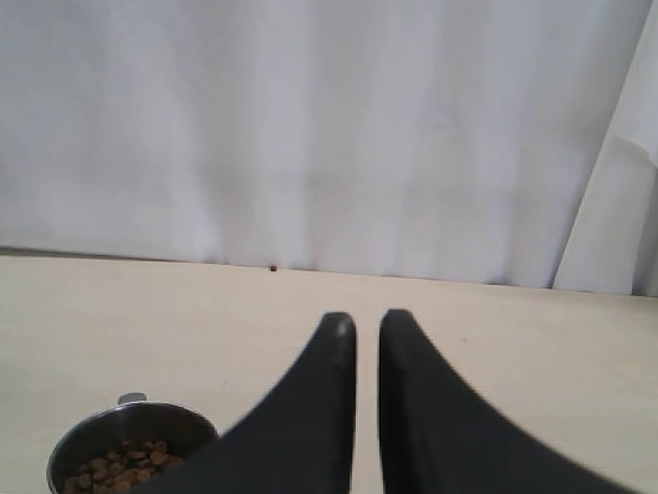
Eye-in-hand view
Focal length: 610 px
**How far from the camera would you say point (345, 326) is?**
Approximately 11.0 centimetres.

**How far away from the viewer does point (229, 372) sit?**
53.2 centimetres.

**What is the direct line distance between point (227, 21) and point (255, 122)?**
Somewhere around 10.5 centimetres.

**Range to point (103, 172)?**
That's 67.5 centimetres.

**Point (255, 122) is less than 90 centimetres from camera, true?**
Yes.

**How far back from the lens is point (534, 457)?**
It's about 6.8 centimetres away.

